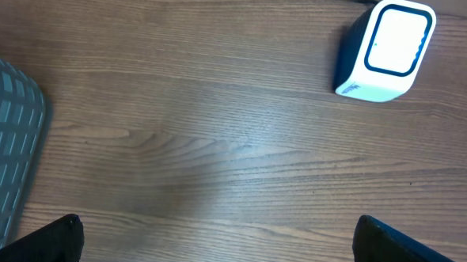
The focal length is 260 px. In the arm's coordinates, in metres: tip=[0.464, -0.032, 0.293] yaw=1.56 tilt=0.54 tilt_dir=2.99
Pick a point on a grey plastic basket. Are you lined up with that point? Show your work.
Grey plastic basket: at (5, 106)
Going straight down, the gripper lands at: (198, 176)
Offset right in the image ~ -0.211 m
Offset up in the image ~ 0.082 m
Image right, in the arm's axes = (cos(yaw), sin(yaw)) = (cos(1.56), sin(1.56)) = (0.011, 1.000)
Image up, in the arm's axes = (-sin(yaw), cos(yaw)) = (-1.000, 0.011)
Move = offset right * image right + offset up * image up = -0.211 * (0.011, 1.000) + 0.082 * (-1.000, 0.011) = (-0.084, -0.210) m
Goal = tip + move = (0.464, -0.032) + (-0.084, -0.210) = (0.380, -0.242) m
Distance to move = sqrt((-0.084)**2 + (-0.210)**2) = 0.226 m
Lined up (within 0.02 m)? 0.226 >= 0.02, so no
